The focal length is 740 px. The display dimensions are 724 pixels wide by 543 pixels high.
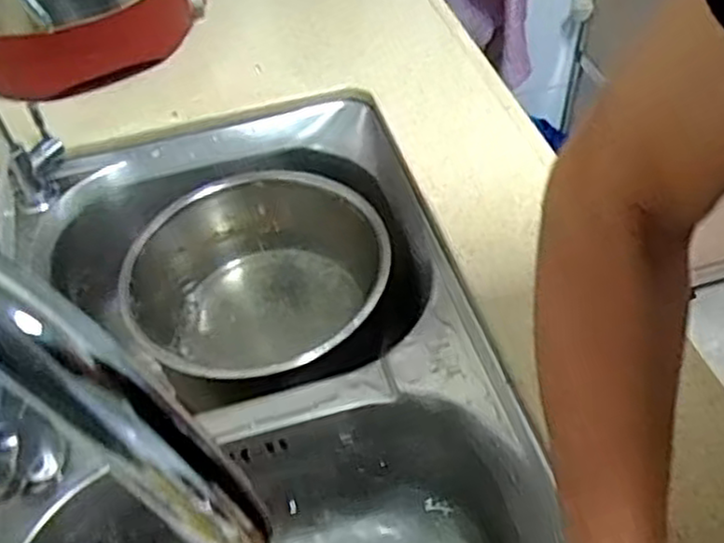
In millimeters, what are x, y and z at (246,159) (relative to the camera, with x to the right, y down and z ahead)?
(-116, -113, 744)

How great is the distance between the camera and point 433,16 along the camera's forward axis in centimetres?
83.0

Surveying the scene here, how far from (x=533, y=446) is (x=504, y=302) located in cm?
11.0

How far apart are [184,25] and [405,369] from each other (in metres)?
0.478

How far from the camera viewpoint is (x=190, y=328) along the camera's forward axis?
68.3cm

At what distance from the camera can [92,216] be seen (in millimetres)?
715

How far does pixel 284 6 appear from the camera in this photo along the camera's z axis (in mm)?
865

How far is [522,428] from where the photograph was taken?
51.4 centimetres

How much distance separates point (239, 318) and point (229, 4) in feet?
1.280

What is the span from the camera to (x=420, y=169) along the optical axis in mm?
661

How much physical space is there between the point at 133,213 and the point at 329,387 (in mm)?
313

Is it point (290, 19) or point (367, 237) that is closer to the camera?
point (367, 237)

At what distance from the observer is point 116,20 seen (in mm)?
714

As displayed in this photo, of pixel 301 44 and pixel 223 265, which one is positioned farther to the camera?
pixel 301 44

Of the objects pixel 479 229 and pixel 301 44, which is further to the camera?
pixel 301 44

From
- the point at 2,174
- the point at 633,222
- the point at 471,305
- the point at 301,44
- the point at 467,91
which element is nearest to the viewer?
the point at 633,222

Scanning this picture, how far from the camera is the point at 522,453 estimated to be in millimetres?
504

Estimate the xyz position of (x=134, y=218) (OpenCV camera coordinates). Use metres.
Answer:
(-0.228, -0.053, 0.744)

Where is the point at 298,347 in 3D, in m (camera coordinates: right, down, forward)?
(-0.061, 0.073, 0.709)

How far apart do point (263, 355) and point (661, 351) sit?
41.5 cm

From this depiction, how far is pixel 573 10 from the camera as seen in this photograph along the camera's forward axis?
1393mm

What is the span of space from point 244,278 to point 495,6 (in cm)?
76.4

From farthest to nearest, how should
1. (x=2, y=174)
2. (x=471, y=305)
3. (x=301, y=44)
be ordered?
(x=301, y=44) → (x=2, y=174) → (x=471, y=305)
